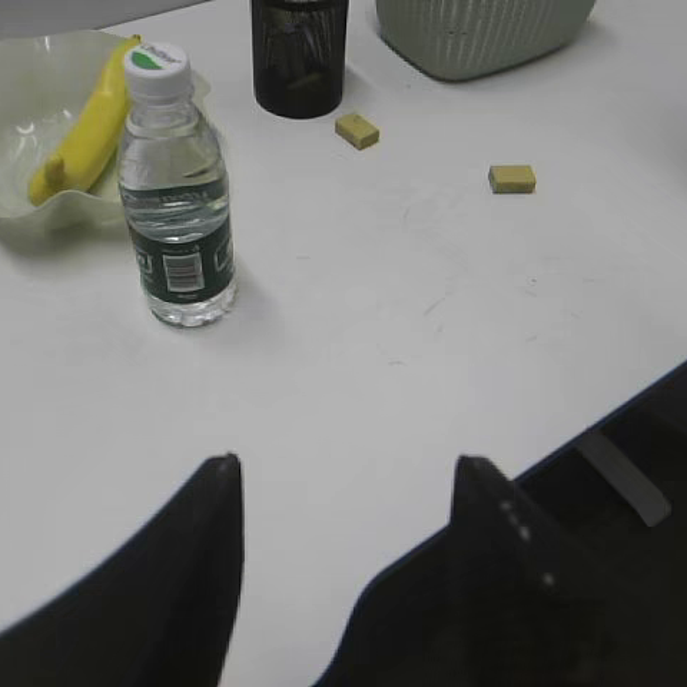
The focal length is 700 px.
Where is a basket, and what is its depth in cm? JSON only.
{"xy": [455, 39], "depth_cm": 60.3}
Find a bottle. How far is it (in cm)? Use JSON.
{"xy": [173, 182], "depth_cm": 36.0}
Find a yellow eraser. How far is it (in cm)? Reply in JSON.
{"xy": [357, 129], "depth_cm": 57.2}
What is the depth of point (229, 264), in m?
0.43
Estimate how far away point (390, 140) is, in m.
0.58
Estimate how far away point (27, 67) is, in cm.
55.4
